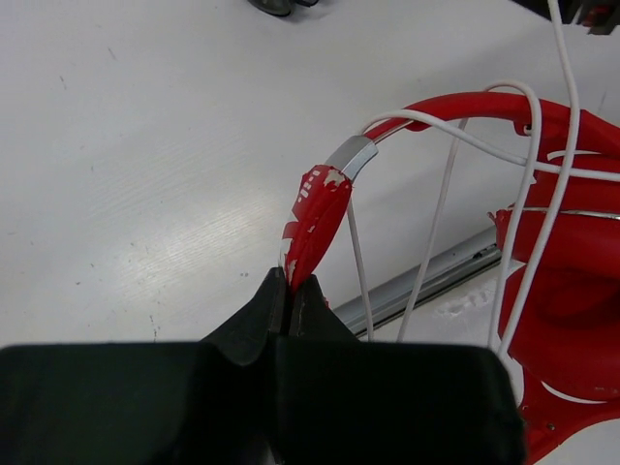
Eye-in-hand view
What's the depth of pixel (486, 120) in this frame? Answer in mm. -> around 452 millimeters
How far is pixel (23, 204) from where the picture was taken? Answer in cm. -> around 42.4 centimeters
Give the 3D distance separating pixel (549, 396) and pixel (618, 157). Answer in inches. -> around 4.7 inches
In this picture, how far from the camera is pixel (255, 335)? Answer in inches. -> around 3.3 inches
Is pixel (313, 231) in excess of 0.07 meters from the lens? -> yes
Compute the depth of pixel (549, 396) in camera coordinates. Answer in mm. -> around 188 millimeters
